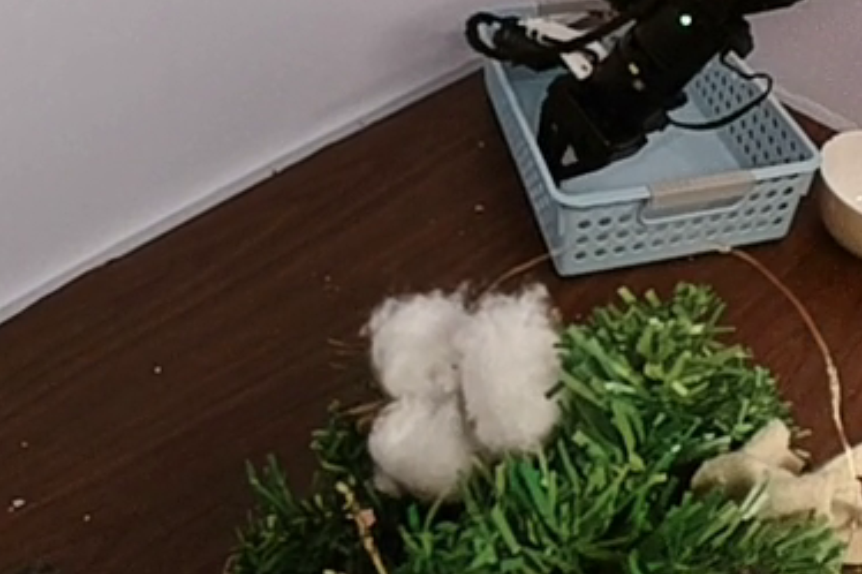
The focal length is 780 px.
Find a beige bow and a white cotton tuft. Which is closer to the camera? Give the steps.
Beige bow: pixel (828, 494), depth ~ 16.6 cm
White cotton tuft: pixel (510, 340), depth ~ 19.5 cm
Compare the depths: 16.6 < 19.5
Answer: beige bow
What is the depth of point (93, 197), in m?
0.623
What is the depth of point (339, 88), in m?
0.731
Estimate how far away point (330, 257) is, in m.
0.600
